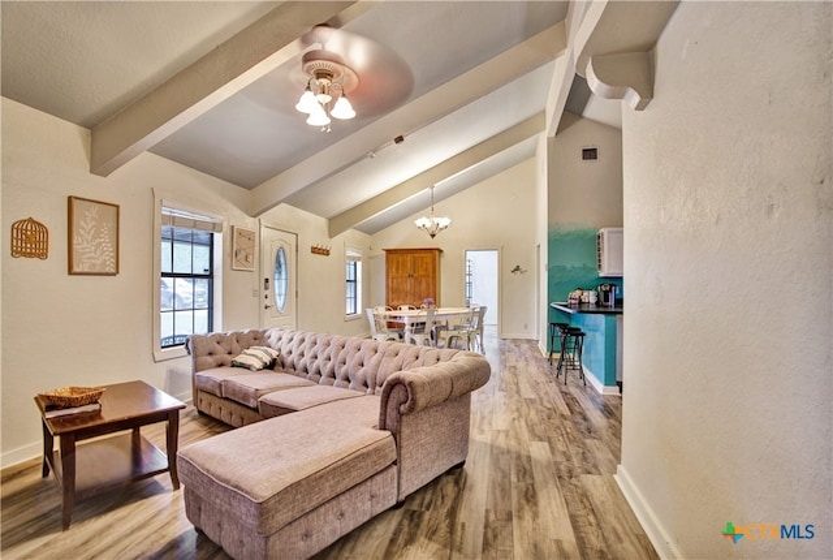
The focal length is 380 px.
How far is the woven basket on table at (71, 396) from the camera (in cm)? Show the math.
Opposite edges: (38, 398), (104, 390)
Actual size ≈ 36.4 cm
Size in the image = √((104 − 38)² + (398 − 390)²) = 66 px
Distance from the camera = focal length × actual size ÷ size in the image = 380 × 36.4 ÷ 66 = 209.6 cm
